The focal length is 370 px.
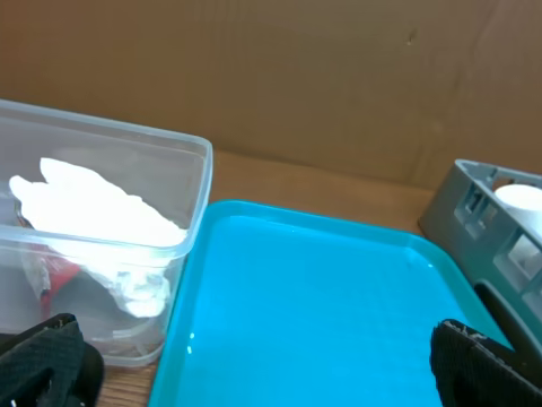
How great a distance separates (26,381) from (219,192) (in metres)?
0.42

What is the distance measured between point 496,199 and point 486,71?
0.27m

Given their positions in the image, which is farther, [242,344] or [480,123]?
[480,123]

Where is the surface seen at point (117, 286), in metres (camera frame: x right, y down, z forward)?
(-0.103, 0.056, 0.243)

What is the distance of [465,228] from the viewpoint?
17.39 inches

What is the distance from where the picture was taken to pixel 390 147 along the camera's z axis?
0.63 metres

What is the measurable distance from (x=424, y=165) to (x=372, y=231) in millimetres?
252

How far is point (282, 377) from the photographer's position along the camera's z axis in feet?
0.89

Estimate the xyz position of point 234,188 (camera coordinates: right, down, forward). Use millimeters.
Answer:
(-52, -21, 510)

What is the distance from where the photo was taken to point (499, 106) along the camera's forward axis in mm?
595

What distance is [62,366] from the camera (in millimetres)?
84

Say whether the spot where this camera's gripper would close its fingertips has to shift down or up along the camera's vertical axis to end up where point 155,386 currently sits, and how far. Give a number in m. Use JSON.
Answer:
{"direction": "down", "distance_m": 0.083}

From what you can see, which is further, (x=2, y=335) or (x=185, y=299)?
(x=185, y=299)

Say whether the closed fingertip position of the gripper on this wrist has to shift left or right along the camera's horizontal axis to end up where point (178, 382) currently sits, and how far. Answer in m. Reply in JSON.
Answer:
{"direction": "left", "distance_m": 0.059}

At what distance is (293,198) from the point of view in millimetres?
521

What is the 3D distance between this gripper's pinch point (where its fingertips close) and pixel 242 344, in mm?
210

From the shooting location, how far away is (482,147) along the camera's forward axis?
632 millimetres

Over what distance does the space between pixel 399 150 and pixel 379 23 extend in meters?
0.21

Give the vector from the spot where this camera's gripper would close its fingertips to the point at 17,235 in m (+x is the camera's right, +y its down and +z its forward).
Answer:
(-0.131, -0.017, 0.094)

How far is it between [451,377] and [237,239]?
32.5cm

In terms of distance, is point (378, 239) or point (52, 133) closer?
point (52, 133)

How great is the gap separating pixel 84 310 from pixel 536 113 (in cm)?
69.7

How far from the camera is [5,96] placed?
0.58 m

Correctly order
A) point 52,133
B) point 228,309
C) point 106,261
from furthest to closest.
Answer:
point 52,133, point 228,309, point 106,261

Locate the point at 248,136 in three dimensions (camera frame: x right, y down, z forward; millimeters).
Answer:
(-37, -112, 612)

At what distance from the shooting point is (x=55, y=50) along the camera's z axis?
54.1cm

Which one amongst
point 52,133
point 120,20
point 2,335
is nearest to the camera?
point 2,335
